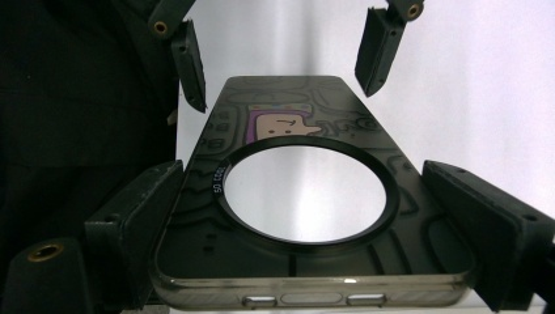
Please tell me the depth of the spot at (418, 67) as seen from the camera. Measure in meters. 0.244 m from the camera.
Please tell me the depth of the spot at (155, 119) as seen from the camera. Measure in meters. 0.311 m from the camera.
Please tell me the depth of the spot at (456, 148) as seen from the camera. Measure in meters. 0.244 m from the camera.
